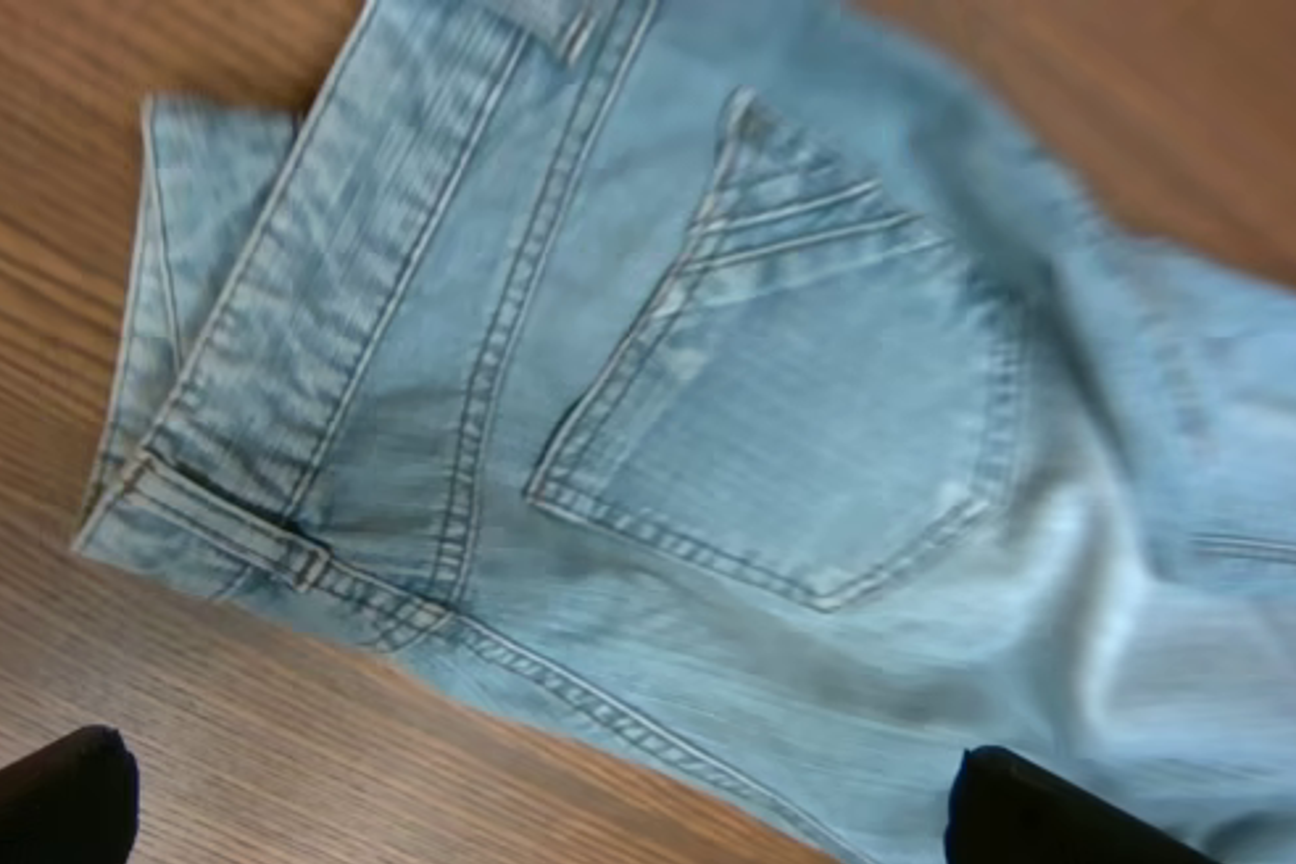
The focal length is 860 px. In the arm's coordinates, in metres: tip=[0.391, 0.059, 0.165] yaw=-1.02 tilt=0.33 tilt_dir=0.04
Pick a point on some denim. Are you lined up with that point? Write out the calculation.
Denim: at (678, 399)
Spot straight below the gripper: (452, 499)
Offset right in the image: about 0.072 m
Offset up in the image: about 0.030 m
Image right, in the arm's axes = (cos(yaw), sin(yaw)) = (cos(-1.02), sin(-1.02)) = (0.523, -0.852)
Image up, in the arm's axes = (-sin(yaw), cos(yaw)) = (0.852, 0.523)
Move = offset right * image right + offset up * image up = 0.072 * (0.523, -0.852) + 0.030 * (0.852, 0.523) = (0.063, -0.046) m
New position = tip + move = (0.391, 0.059) + (0.063, -0.046) = (0.454, 0.013) m
Distance to move = sqrt(0.063^2 + (-0.046)^2) = 0.078 m
Lined up (within 0.02 m)? 0.078 >= 0.02, so no
